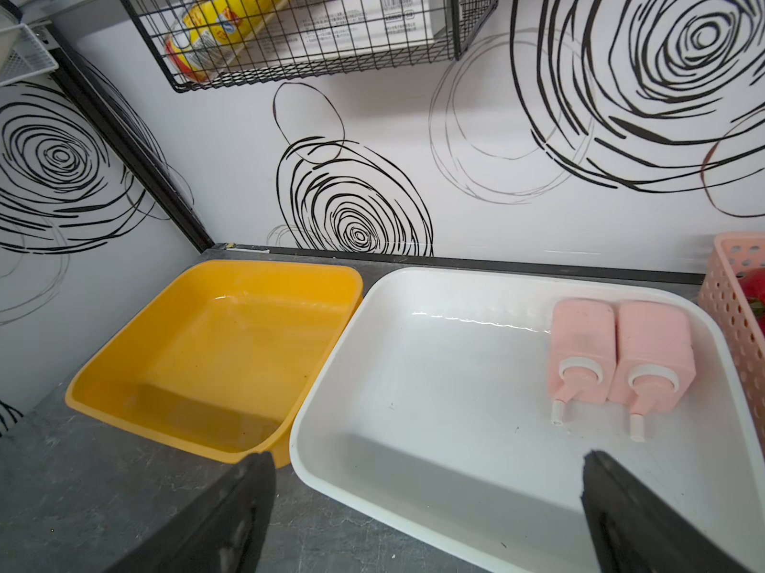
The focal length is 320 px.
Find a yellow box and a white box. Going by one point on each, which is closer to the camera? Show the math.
Yellow box: at (216, 346), depth ≈ 49.5 cm
White box: at (449, 397), depth ≈ 35.9 cm
Comparison: 35.9 < 49.5
Closer to the camera: white box
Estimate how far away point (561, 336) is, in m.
0.292
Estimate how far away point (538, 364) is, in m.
0.362
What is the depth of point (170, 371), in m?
0.481
